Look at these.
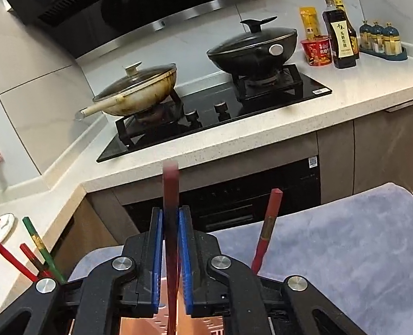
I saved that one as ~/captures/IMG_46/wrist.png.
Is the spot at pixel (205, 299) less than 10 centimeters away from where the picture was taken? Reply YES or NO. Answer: YES
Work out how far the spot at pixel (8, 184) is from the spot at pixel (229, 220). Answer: 79.9 centimeters
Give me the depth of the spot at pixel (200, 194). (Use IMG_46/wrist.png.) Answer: 69.2 centimeters
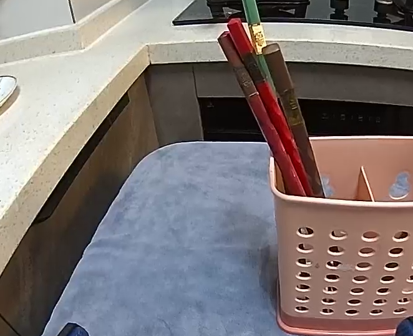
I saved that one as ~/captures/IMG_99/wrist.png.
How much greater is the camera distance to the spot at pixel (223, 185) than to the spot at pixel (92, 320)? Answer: 12.1 centimeters
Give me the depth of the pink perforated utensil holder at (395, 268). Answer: 21.6 centimeters
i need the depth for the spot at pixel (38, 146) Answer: 43.7 centimeters
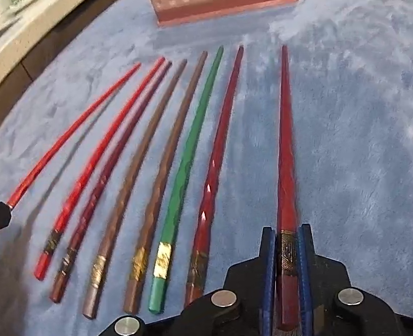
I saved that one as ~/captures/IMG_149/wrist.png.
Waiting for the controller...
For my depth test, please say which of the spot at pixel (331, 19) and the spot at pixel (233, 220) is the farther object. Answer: the spot at pixel (331, 19)
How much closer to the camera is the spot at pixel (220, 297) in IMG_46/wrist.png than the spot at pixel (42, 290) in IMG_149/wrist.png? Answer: 12.2 centimeters
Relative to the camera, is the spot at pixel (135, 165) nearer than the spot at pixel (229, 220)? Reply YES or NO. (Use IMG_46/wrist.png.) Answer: YES
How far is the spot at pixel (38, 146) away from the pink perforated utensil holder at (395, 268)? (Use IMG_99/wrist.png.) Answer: 40.3 centimeters
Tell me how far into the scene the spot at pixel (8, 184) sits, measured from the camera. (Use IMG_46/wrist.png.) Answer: 69.1 centimeters
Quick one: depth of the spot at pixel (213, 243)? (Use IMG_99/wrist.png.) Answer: 37.2 centimeters
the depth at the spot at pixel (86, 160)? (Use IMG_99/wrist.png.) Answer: 50.4 centimeters
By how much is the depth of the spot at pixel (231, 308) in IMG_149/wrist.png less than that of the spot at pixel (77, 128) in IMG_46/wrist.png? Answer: 85.2 centimeters
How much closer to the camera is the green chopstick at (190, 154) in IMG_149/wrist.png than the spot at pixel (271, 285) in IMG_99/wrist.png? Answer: 10.7 centimeters
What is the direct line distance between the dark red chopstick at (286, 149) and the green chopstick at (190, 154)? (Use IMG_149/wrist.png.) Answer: 6.7 centimeters
